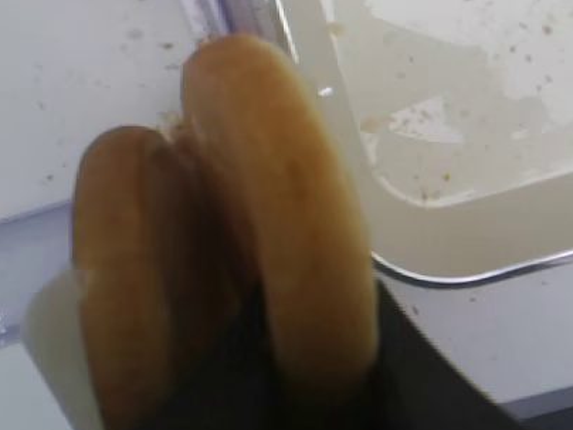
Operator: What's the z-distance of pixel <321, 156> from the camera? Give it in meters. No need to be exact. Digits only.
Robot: 0.09
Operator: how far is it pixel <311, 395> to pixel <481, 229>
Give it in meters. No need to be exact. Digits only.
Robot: 0.10
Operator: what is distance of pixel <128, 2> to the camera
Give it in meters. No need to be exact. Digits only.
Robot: 0.17
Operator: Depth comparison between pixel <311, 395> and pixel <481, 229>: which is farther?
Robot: pixel <481, 229>
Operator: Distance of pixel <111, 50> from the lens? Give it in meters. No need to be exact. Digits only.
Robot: 0.17
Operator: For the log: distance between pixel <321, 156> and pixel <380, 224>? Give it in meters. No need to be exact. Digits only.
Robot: 0.09
